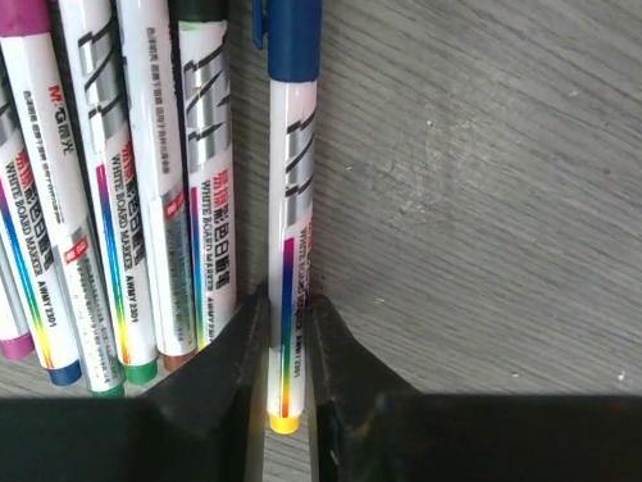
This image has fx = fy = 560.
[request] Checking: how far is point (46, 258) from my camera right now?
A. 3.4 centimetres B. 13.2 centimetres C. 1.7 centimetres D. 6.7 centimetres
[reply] B.
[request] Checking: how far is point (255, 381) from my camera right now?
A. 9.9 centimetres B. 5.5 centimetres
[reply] A.
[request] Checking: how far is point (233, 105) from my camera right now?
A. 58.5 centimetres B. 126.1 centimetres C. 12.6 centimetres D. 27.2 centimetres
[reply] C.
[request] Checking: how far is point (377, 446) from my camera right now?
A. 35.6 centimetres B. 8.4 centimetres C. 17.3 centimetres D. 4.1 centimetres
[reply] D.
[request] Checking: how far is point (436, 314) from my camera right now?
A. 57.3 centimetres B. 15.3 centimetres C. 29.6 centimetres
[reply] B.
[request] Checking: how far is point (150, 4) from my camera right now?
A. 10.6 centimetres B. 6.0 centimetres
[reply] A.
